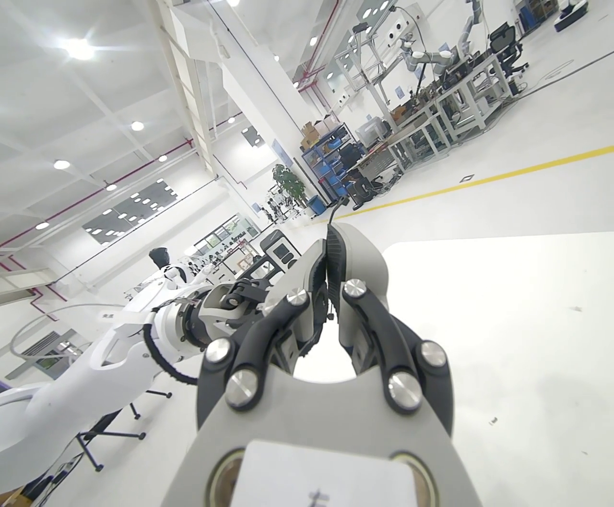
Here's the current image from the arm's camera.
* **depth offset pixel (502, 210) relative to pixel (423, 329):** 1.22m.
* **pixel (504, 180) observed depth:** 1.96m.
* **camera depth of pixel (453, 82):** 3.25m.
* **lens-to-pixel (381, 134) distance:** 4.12m.
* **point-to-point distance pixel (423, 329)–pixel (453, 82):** 4.16m.
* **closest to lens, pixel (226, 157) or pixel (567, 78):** Pixel (567, 78).
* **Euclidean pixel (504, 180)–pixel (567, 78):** 2.30m.
